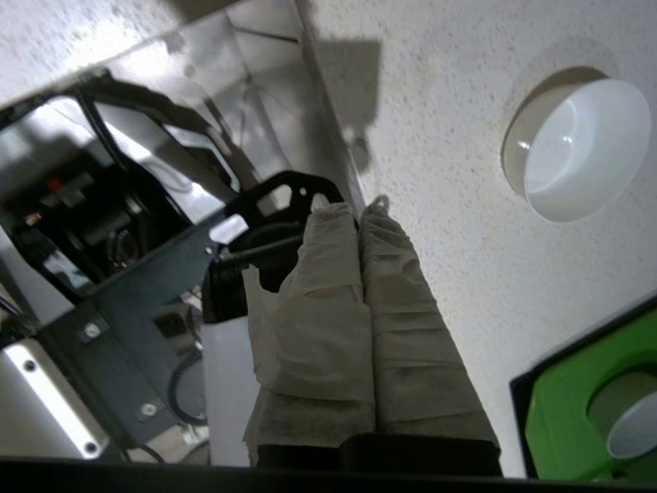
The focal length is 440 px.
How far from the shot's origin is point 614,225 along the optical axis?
465 mm

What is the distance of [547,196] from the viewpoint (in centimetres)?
41.7

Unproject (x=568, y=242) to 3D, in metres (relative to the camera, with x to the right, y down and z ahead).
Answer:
(0.244, -0.005, 0.458)

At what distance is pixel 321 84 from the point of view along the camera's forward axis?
13.39 inches

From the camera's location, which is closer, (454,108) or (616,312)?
(454,108)

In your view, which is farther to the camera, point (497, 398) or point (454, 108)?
point (497, 398)

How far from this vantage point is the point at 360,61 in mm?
337

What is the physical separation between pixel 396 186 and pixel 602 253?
0.254m

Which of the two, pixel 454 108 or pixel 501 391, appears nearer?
pixel 454 108

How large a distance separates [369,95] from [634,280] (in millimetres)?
381

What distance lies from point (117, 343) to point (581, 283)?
479mm

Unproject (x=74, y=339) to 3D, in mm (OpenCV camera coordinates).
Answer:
(-235, 86, 398)

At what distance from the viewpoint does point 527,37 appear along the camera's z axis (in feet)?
1.187

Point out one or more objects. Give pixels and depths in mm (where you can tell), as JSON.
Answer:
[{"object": "pale round bowl", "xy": [580, 146], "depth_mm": 412}, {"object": "green tray", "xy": [565, 398]}, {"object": "white spoon", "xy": [652, 421]}]

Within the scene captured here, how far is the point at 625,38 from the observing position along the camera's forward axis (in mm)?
384

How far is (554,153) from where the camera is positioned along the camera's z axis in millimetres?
413

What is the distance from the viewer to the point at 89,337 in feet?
1.310

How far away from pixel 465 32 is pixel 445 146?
8.9cm
